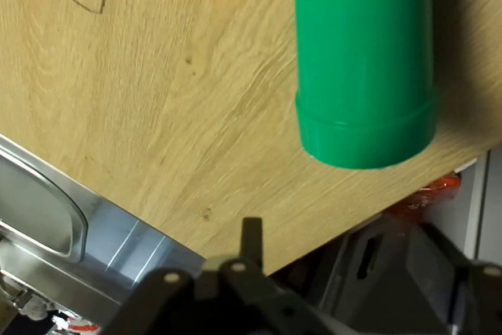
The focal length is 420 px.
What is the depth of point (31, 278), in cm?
96.7
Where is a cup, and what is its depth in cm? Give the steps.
Pixel: (364, 84)
Edges: (298, 83), (432, 82)
Apparent size = √((432 - 298)² + (83 - 82)²) = 134 px
Physical size ≈ 6.5 cm
Distance = focal length × physical size / apparent size = 420 × 6.5 / 134 = 20.4 cm
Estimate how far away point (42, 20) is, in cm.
34.2
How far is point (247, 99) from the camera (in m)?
0.322
